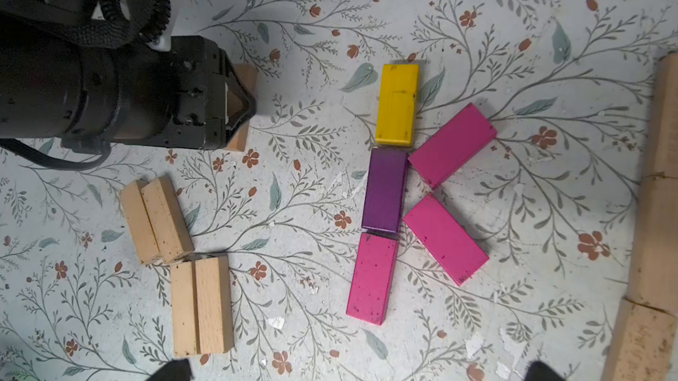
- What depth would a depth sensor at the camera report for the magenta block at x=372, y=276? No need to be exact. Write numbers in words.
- twenty-six centimetres
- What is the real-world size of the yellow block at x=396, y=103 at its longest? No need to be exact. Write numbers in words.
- six centimetres
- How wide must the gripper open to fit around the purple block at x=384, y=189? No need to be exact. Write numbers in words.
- three centimetres
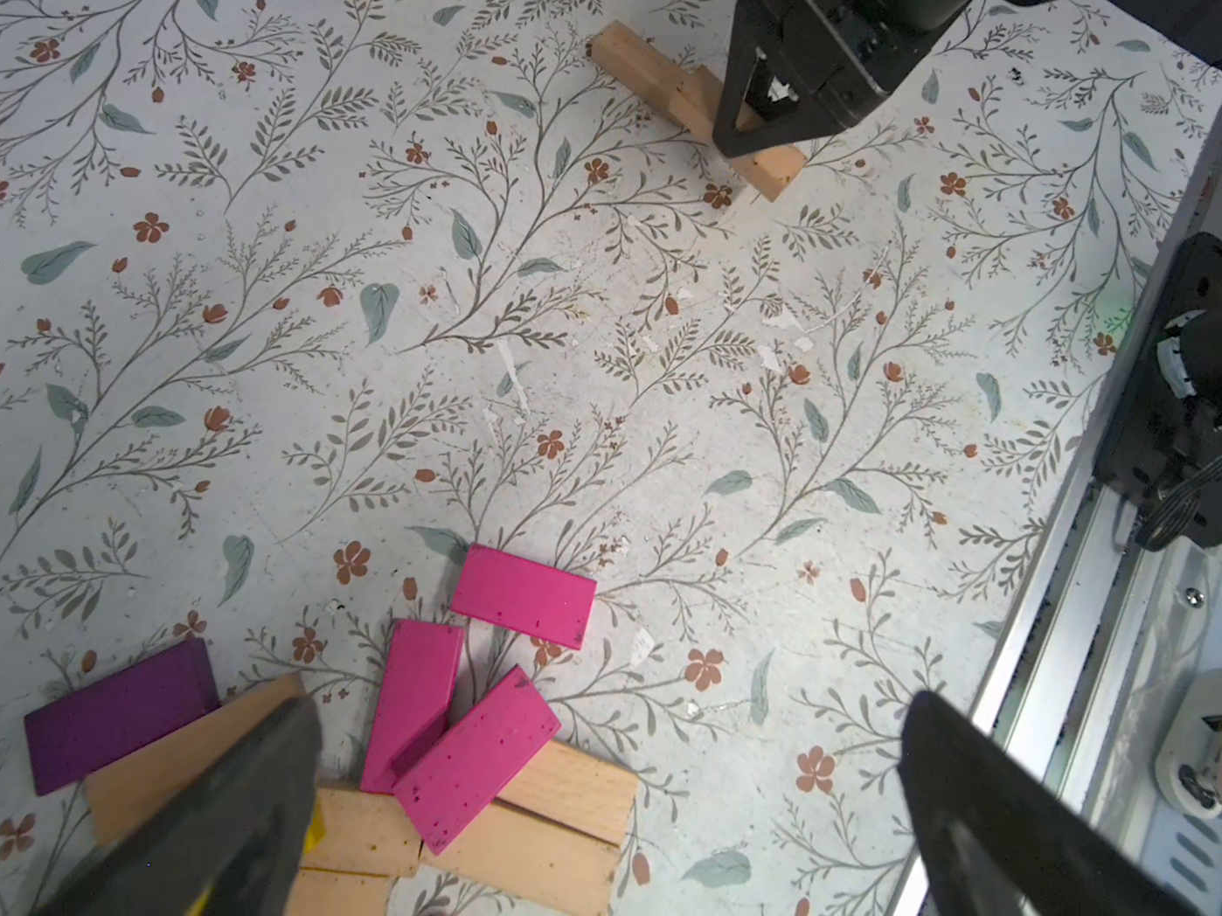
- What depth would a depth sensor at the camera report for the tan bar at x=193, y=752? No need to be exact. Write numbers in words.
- twenty-three centimetres
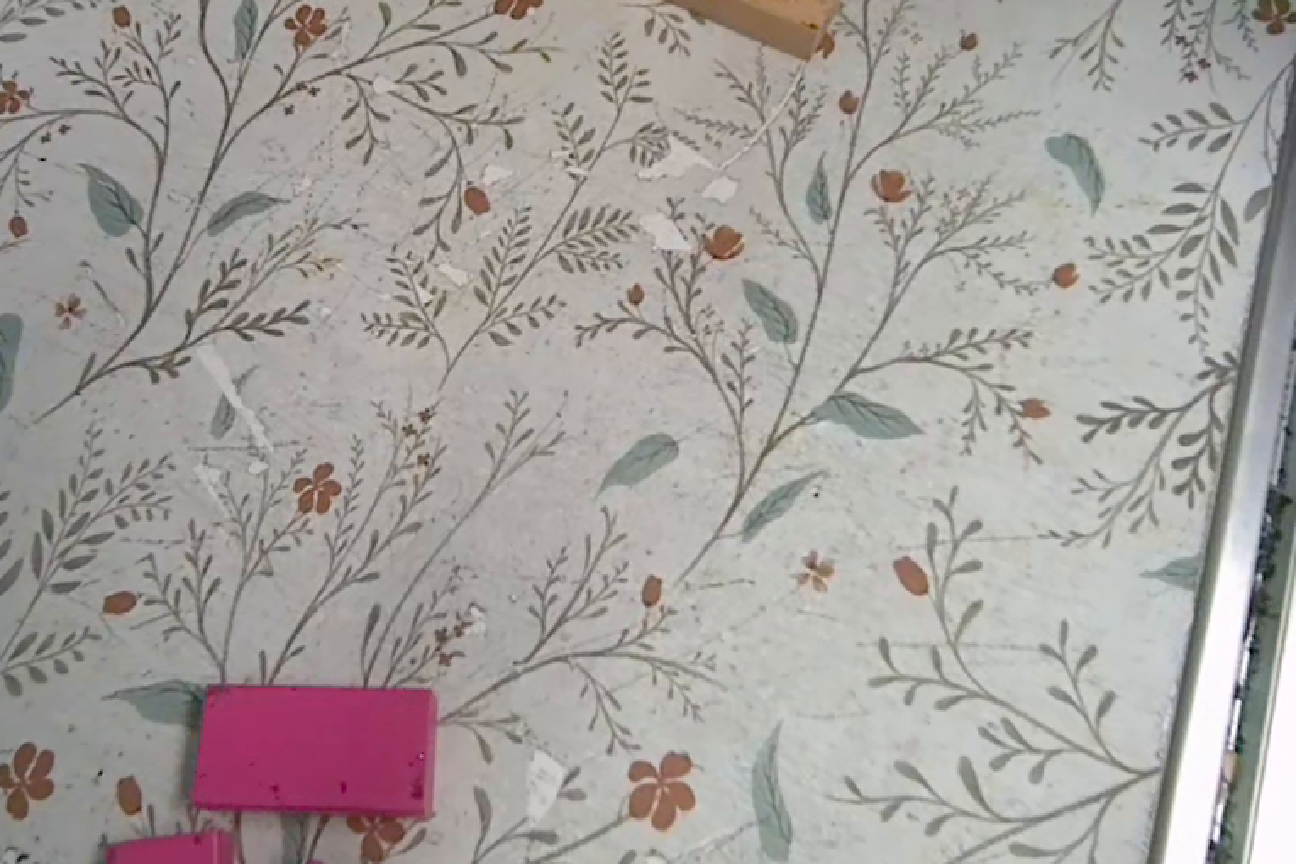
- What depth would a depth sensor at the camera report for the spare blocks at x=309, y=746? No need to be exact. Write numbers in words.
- twenty-nine centimetres
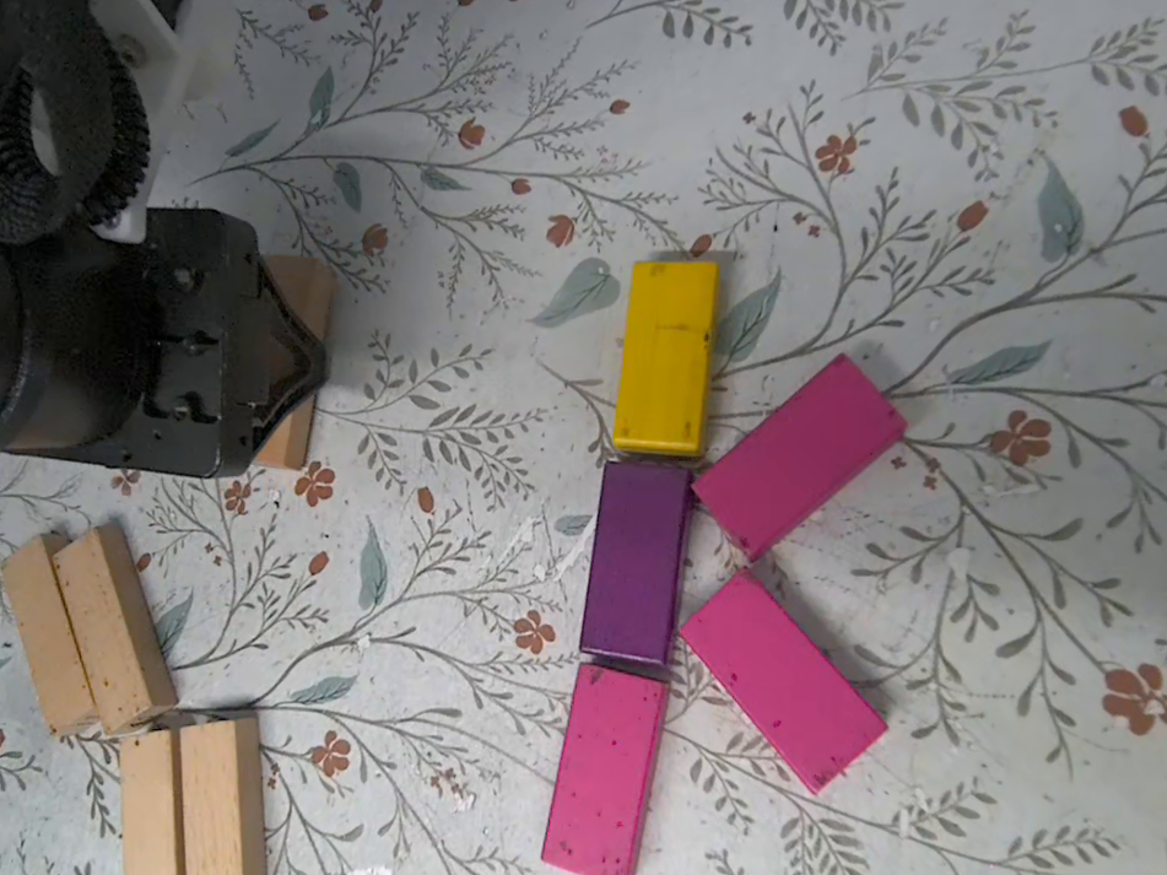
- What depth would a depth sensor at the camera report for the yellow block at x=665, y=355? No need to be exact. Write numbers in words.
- twenty-seven centimetres
